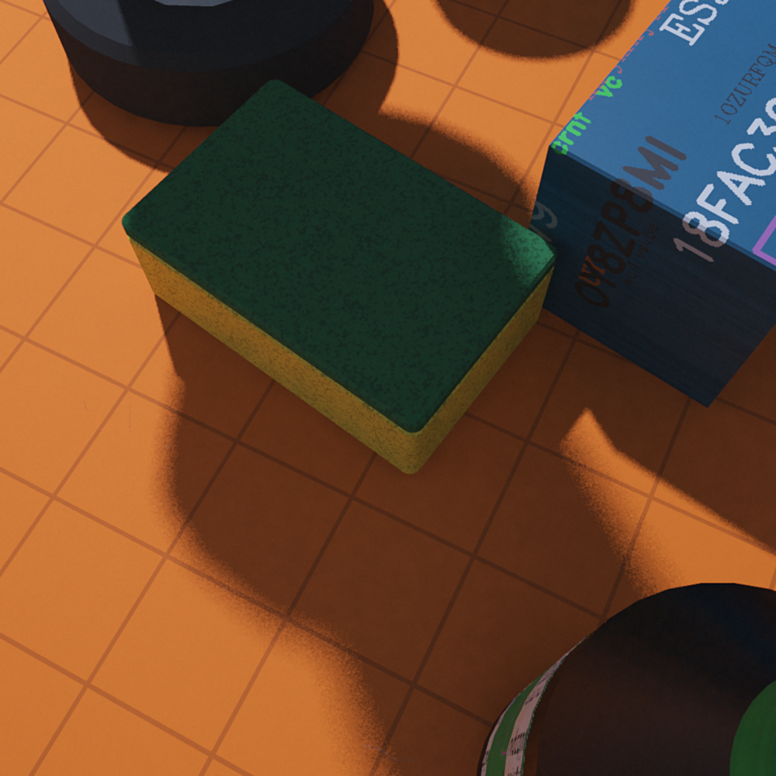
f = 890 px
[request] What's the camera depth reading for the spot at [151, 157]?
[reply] 32 centimeters
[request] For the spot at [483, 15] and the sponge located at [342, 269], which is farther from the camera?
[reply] The spot at [483, 15]
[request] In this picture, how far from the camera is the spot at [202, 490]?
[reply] 27 centimeters
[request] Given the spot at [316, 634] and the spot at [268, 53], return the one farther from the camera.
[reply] The spot at [268, 53]
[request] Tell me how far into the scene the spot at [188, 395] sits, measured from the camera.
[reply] 28 centimeters
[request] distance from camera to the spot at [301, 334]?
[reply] 25 centimeters
